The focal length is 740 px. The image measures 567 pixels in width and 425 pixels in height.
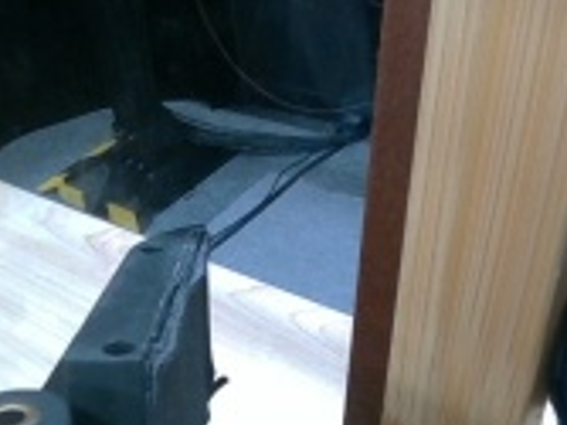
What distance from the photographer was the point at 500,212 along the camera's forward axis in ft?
0.25

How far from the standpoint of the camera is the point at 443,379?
8.5 centimetres

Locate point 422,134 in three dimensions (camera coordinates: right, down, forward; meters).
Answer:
(0.015, -0.008, 0.078)

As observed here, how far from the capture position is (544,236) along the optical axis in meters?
0.08

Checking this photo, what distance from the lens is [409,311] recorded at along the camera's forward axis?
8.4 centimetres

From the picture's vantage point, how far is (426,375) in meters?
0.09

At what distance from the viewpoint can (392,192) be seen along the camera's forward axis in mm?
81

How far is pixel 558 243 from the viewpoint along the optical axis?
76 millimetres

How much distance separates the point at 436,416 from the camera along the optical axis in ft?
0.28

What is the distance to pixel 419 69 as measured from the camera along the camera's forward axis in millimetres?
77
